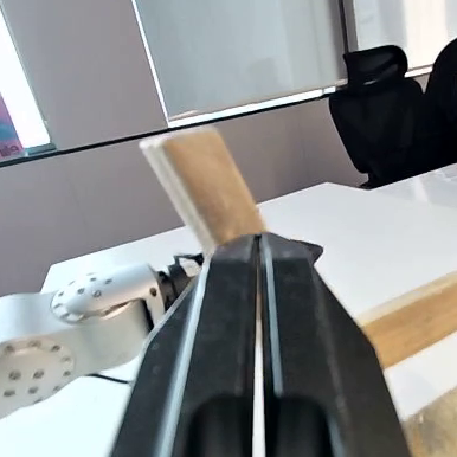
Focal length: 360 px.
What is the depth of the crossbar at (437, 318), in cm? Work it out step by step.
True size: about 2.7 cm
Opposite edges: (422, 285), (446, 337)
Size in pixels = sqrt((446 - 422)^2 + (337 - 285)^2) = 57 px
Distance = focal length * true size / size in pixels = 360 * 2.7 / 57 = 17.1 cm
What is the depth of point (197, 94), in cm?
177.9
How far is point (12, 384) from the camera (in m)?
0.210
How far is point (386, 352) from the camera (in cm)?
15.7
